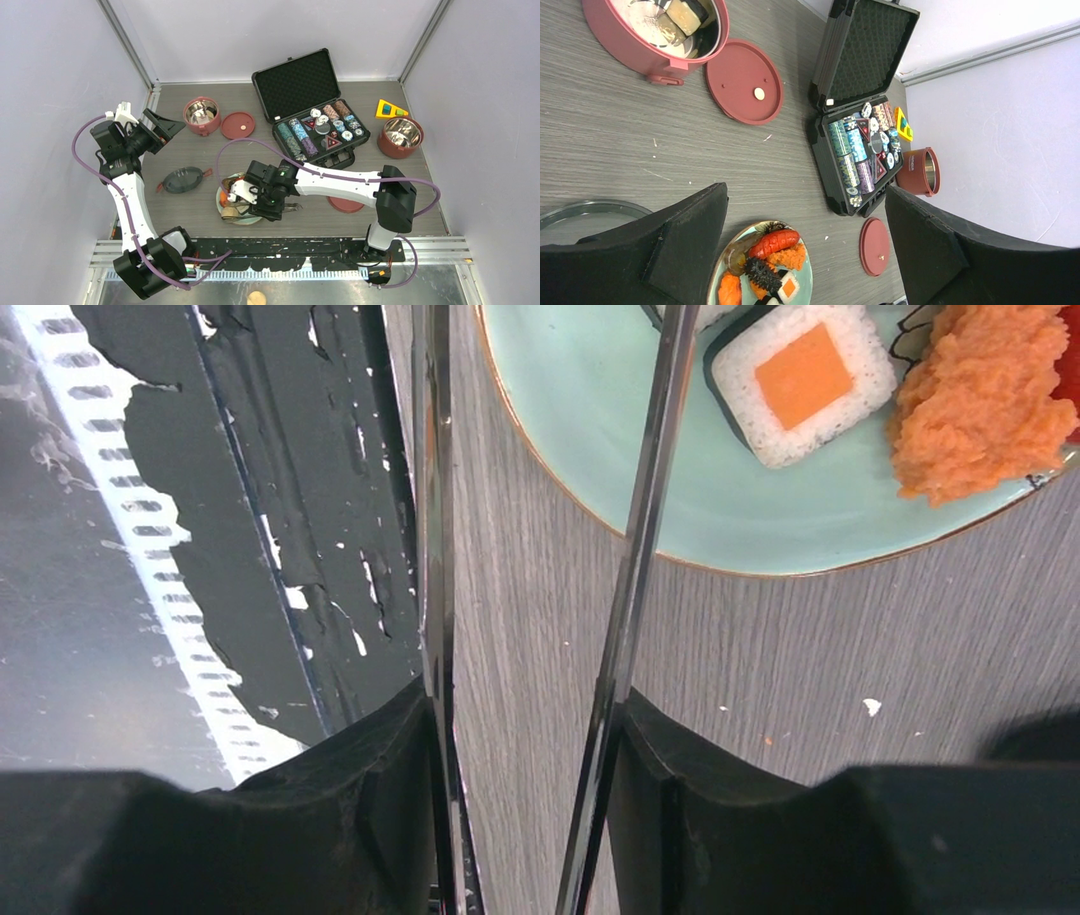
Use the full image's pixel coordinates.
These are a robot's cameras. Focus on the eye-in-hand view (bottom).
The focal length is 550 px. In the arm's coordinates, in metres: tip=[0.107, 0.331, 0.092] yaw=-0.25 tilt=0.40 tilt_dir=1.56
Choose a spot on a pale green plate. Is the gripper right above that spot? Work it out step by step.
Pale green plate: at (600, 458)
Where the gripper would land: (544, 565)
Offset right in the picture ≈ 0.018 m
Offset up in the picture ≈ 0.047 m
Picture right, in the arm's axes = (cos(yaw), sin(yaw)) = (cos(-0.25), sin(-0.25)) = (0.969, -0.247)
Picture up, in the arm's axes = (-sin(yaw), cos(yaw)) = (0.247, 0.969)
Move = offset right * picture right + offset up * picture up = 0.018 * (0.969, -0.247) + 0.047 * (0.247, 0.969) = (0.029, 0.041) m
Target = tip + move = (0.107, 0.331) + (0.029, 0.041) = (0.136, 0.372) m
Distance to move = sqrt(0.029^2 + 0.041^2) = 0.050 m
Lined up (within 0.02 m)? 0.050 >= 0.02, so no
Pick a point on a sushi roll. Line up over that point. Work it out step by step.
Sushi roll: at (800, 380)
Where the gripper would land: (544, 565)
Offset right in the picture ≈ 0.072 m
Offset up in the picture ≈ 0.073 m
Picture right, in the arm's axes = (cos(yaw), sin(yaw)) = (cos(-0.25), sin(-0.25)) = (0.969, -0.247)
Picture up, in the arm's axes = (-sin(yaw), cos(yaw)) = (0.247, 0.969)
Move = offset right * picture right + offset up * picture up = 0.072 * (0.969, -0.247) + 0.073 * (0.247, 0.969) = (0.088, 0.053) m
Target = tip + move = (0.107, 0.331) + (0.088, 0.053) = (0.195, 0.384) m
Distance to move = sqrt(0.088^2 + 0.053^2) = 0.103 m
Lined up already (within 0.02 m)? 0.103 >= 0.02, so no
